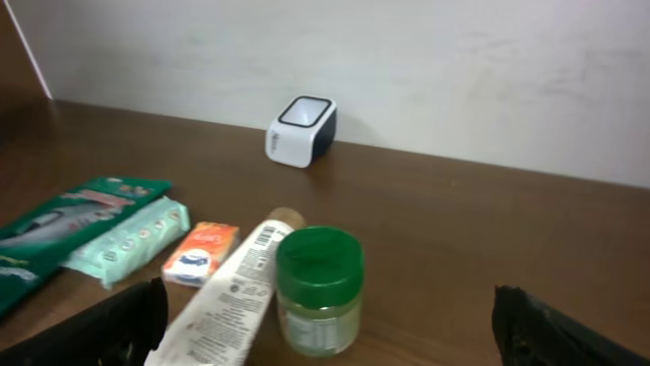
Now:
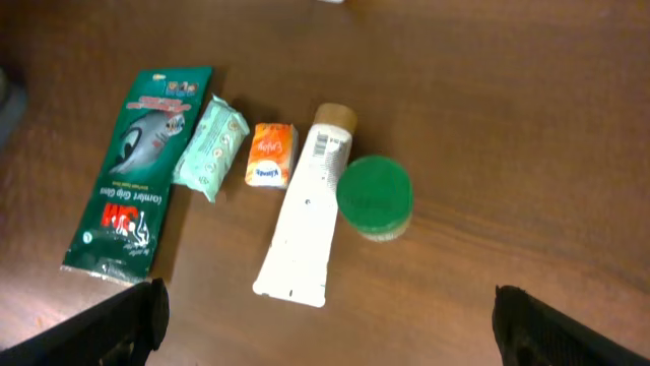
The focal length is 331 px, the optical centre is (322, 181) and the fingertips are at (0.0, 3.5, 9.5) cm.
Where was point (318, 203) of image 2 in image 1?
[247, 291]
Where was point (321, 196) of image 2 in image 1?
[253, 283]
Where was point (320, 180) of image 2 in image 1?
[256, 266]
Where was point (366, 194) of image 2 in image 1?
[312, 253]
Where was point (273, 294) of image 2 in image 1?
out of view
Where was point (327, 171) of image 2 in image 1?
[267, 258]
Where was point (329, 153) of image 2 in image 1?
[273, 241]
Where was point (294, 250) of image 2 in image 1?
[196, 341]
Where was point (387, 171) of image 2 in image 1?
[338, 235]
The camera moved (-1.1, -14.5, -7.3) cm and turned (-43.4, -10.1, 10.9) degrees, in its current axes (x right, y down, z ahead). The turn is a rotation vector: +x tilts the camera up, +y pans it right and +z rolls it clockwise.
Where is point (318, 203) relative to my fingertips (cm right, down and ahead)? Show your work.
In image 1: (247, 291)
Lens distortion: small
With the camera's turn undone = (247, 291) rotated by (43.4, 10.1, -10.9) degrees = (305, 35)
Disparity in y = 35 − 203 = -168 px
Pixels from centre = 35 − 181 = -146 px
Depth = (focal length × move down − pixels from centre × move ahead) / disparity = (331 × (-14.5) − (-146) × (-7.3)) / (-168) = (-4799.5 − 1065.8) / (-168) = -5865.3 / (-168) = 34.9 cm
Right of the camera = (x − centre x) × depth / focal length = (318 − 322) × 34.9 / 331 = -0.4 cm
Down from the camera = (y − centre y) × depth / focal length = (203 − 181) × 34.9 / 331 = 2.3 cm
Offset = (right, down, depth) − fingertips = (-0.4, 2.3, 34.9) − (0.0, 3.5, 9.5) = (-0.4, -1.2, 25.4) cm
Is that point where the fingertips would close? no
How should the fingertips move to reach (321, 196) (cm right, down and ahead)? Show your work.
In image 1: (253, 283)
Lens distortion: small
With the camera's turn undone = (253, 283) rotated by (43.4, 10.1, -10.9) degrees = (308, 25)
Disparity in y = 25 − 196 = -171 px
Pixels from centre = 25 − 181 = -156 px
Depth = (focal length × move down − pixels from centre × move ahead) / disparity = (331 × (-14.5) − (-156) × (-7.3)) / (-171) = (-4799.5 − 1138.8) / (-171) = -5938.3 / (-171) = 34.7 cm
Right of the camera = (x − centre x) × depth / focal length = (321 − 322) × 34.7 / 331 = -0.1 cm
Down from the camera = (y − centre y) × depth / focal length = (196 − 181) × 34.7 / 331 = 1.6 cm
Offset = (right, down, depth) − fingertips = (-0.1, 1.6, 34.7) − (0.0, 3.5, 9.5) = (-0.1, -1.9, 25.2) cm
Is that point where the fingertips would close? no
